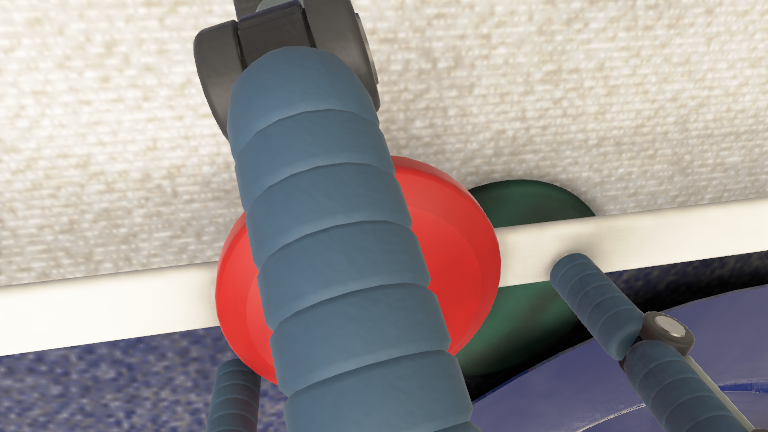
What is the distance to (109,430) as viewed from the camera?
25.2 centimetres

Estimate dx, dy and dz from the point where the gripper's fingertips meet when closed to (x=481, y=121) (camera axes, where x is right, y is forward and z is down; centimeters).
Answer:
(3.9, 3.3, -4.4)

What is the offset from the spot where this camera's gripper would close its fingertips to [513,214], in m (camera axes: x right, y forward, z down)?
(0.056, 0.051, -0.008)

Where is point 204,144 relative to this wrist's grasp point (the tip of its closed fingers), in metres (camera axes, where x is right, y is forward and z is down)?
(-0.061, 0.015, -0.033)

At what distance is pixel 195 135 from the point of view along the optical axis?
0.620ft

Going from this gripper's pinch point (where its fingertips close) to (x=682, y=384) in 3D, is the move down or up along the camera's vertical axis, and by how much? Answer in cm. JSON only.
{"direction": "down", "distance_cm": 3.5}

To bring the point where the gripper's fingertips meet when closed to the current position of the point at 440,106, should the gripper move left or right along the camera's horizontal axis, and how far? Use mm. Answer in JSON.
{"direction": "right", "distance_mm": 23}

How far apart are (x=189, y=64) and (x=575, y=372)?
0.217m

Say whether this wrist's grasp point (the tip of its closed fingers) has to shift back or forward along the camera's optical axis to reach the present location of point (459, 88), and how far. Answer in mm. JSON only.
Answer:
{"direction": "forward", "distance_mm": 25}

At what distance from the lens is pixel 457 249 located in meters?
0.159

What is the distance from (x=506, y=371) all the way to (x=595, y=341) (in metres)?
0.056

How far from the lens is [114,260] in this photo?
8.16 inches

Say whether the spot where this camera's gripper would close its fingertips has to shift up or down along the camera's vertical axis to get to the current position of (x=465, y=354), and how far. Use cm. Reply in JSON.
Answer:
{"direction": "down", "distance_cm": 6.0}

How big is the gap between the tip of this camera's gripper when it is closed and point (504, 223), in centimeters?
7.4

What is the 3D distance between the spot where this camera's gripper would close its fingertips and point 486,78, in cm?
7.5

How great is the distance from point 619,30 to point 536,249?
8.9cm

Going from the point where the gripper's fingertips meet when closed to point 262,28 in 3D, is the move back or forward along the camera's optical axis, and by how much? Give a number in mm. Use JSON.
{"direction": "back", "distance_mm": 118}

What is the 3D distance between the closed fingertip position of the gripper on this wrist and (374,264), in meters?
0.131

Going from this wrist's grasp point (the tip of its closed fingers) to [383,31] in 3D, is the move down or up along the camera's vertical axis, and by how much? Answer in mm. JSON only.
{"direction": "up", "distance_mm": 70}

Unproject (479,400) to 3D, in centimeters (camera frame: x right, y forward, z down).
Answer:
(4.4, 25.3, 8.6)
